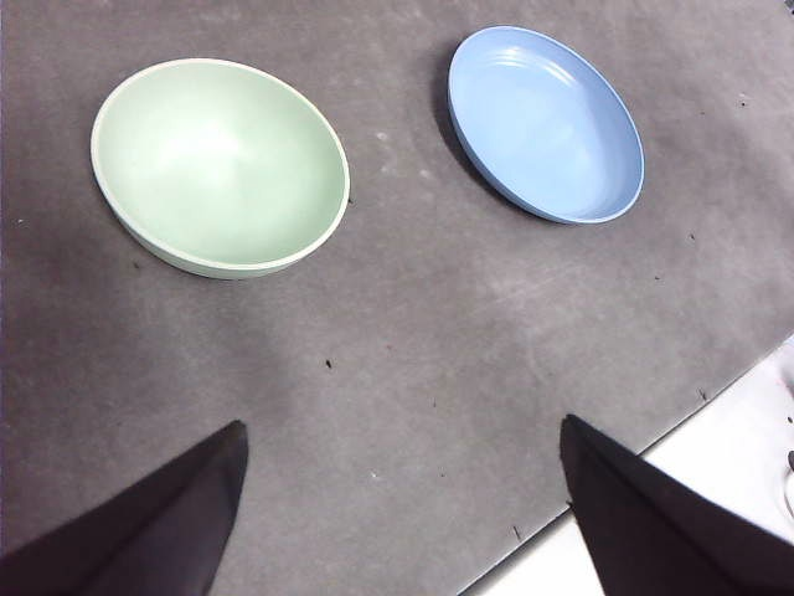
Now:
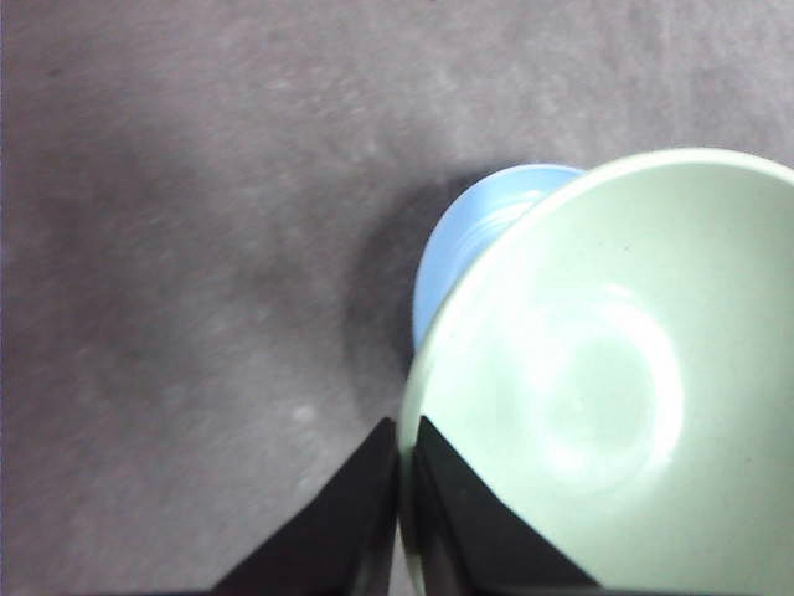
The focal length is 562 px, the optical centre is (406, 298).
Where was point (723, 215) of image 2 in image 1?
out of view
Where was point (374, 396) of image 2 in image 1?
[423, 139]
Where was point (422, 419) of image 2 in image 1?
on the gripper
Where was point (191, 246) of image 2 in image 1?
[318, 39]
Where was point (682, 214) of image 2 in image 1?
out of view
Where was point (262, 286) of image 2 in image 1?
[357, 68]
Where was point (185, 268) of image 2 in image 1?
[315, 49]
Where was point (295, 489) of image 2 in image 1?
[379, 171]
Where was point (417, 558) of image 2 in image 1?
on the gripper
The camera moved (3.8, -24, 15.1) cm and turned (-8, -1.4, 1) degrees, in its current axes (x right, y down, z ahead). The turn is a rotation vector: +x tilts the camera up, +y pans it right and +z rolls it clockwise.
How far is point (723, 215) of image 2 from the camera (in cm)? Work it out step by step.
Same point in image 1: out of view, so can't triangulate
Depth: about 14.1 cm
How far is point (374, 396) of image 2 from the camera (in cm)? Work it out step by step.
Same point in image 1: (423, 139)
Lens distortion: small
With the camera's turn undone = (423, 139) rotated by (8, 1.4, -1) degrees = (434, 50)
Shift in y = 50 - 396 = -346 px
Pixels from centre = 50 - 298 = -248 px
Depth = (focal length * move down - pixels from centre * move ahead) / shift = (562 * (-24) - (-248) * 15.1) / (-346) = (-13488 - (-3744.8)) / (-346) = -9743.2 / (-346) = 28.2 cm
